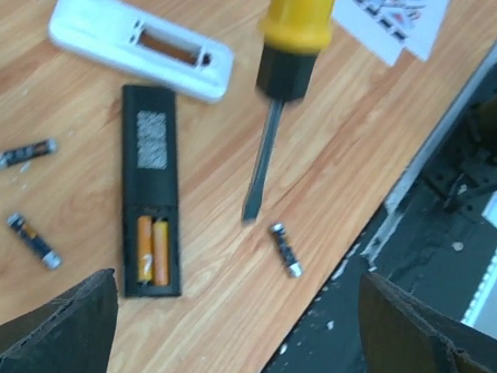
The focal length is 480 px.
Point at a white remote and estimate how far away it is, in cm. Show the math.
Location: (103, 29)
Edge pixels: (53, 10), (230, 75)
Span in the image = √((230 − 53)² + (75 − 10)²) = 189 px
Real span ≈ 13.1 cm
Distance = focal length × real span ÷ span in the image = 480 × 13.1 ÷ 189 = 33.3 cm
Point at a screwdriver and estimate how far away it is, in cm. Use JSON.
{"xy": [296, 22], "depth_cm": 11.3}
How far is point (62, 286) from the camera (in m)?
0.305
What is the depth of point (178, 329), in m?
0.325
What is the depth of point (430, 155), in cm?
44.8
